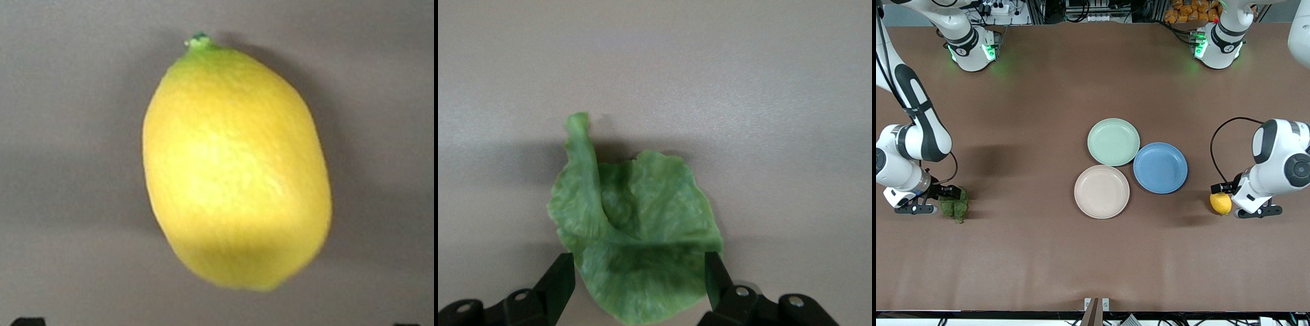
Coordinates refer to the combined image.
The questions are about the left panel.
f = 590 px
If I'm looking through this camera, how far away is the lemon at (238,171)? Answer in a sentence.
That's 18.2 cm.

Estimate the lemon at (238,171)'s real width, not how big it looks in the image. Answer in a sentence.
It's about 6.0 cm across.

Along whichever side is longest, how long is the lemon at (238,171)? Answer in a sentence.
It's 9.4 cm long.

